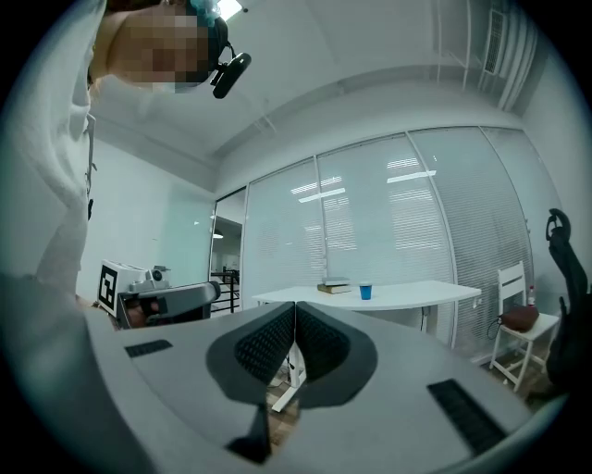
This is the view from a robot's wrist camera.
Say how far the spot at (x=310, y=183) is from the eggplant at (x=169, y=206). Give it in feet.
eggplant not found
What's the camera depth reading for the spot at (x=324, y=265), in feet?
about 4 feet
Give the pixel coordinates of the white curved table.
(x=416, y=297)
